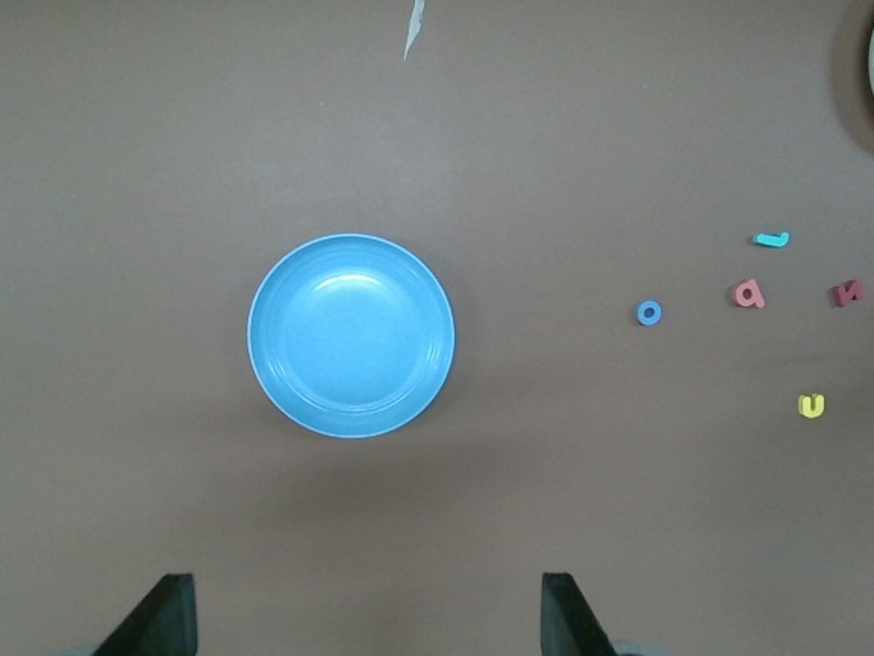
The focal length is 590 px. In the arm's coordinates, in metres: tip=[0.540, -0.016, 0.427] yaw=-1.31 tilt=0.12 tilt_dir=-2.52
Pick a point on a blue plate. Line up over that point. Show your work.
Blue plate: pixel (353, 335)
Going straight down, the gripper lands at: (378, 342)
Offset right in the picture ≈ -0.024 m
Offset up in the picture ≈ 0.007 m
Picture right, in the arm's axes = (cos(yaw), sin(yaw)) = (cos(-1.31), sin(-1.31)) = (0.258, -0.966)
Picture up, in the arm's axes = (-sin(yaw), cos(yaw)) = (0.966, 0.258)
Move = offset right · picture right + offset up · picture up = -0.024 · (0.258, -0.966) + 0.007 · (0.966, 0.258) = (0.001, 0.025) m
New position = tip + move = (0.540, -0.016) + (0.001, 0.025) = (0.541, 0.009) m
Length of the move = √(0.001² + 0.025²) = 0.025 m
Lined up already (within 0.02 m)? 0.025 ≥ 0.02, so no
